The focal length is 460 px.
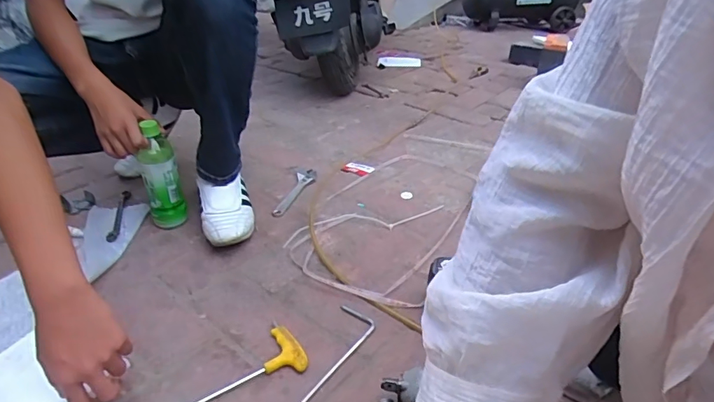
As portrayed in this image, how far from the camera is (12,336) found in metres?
0.67

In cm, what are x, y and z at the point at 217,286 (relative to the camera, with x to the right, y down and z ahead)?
(-23.4, 14.4, 77.7)

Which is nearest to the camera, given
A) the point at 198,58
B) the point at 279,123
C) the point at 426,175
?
the point at 198,58

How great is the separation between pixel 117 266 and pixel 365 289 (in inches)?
17.44

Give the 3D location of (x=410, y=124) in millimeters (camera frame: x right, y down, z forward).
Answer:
(164, -237, 1429)

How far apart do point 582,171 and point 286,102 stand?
1.40 m

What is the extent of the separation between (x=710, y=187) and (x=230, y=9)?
654 millimetres

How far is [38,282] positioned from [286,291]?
356 mm

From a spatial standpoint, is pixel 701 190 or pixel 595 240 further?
pixel 595 240

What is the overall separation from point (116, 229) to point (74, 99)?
0.26 meters

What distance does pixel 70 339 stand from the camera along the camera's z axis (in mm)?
502

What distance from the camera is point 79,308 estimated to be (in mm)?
508

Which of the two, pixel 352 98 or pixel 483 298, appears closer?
pixel 483 298

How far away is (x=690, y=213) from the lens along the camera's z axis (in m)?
0.19

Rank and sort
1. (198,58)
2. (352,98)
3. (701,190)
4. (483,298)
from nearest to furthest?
(701,190) → (483,298) → (198,58) → (352,98)

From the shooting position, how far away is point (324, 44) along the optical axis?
1.42 m

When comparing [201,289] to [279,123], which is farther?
[279,123]

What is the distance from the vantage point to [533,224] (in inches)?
10.66

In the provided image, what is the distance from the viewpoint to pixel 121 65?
898mm

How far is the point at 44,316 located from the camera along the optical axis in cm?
49.8

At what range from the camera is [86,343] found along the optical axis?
1.667 feet

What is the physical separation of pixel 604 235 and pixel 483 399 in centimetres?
12.1

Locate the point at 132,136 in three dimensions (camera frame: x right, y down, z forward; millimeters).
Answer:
(-381, -110, 787)
